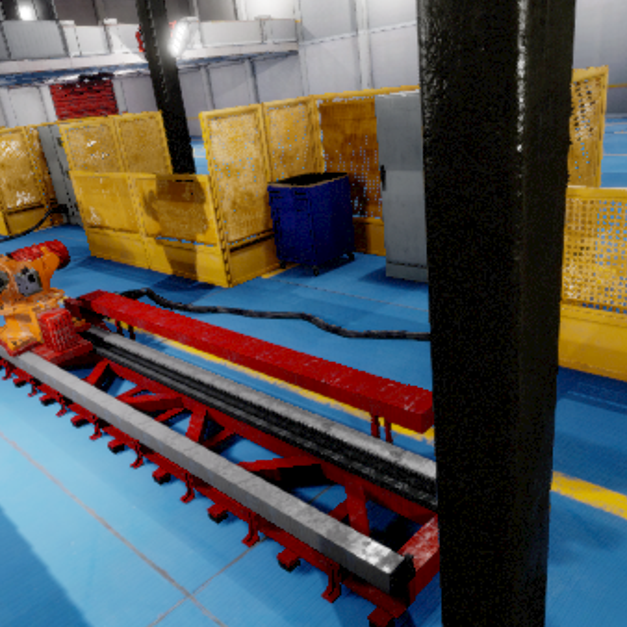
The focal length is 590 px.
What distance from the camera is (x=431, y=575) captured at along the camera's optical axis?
2.98 metres

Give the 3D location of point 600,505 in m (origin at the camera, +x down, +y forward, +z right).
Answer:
(1.13, 3.44, 1.67)

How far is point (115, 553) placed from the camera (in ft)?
11.5

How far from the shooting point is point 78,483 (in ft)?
13.9

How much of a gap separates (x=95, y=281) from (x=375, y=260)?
170 inches

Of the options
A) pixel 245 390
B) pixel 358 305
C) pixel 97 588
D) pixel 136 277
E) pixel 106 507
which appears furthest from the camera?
pixel 136 277

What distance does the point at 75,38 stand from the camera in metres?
21.7

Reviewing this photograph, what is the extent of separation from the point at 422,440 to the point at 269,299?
3.63m

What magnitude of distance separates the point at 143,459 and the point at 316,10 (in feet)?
91.6

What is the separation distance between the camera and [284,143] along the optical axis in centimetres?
837

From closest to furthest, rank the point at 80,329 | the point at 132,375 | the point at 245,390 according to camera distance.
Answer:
the point at 245,390 → the point at 132,375 → the point at 80,329

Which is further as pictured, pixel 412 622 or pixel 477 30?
pixel 412 622

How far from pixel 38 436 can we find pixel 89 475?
919 millimetres

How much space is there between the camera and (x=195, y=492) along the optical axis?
13.1ft

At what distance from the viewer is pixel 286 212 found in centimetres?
811

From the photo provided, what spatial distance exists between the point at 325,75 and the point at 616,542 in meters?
28.6

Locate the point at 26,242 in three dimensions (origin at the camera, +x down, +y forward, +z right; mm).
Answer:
(-1490, 12619, -6095)

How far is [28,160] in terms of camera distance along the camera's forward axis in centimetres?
1352

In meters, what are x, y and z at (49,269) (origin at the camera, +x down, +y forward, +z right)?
(-0.43, 6.02, -2.68)

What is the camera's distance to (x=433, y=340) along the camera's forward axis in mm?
1187

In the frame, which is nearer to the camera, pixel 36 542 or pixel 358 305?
pixel 36 542

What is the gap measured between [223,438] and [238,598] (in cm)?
148

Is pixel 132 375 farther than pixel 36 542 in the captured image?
Yes
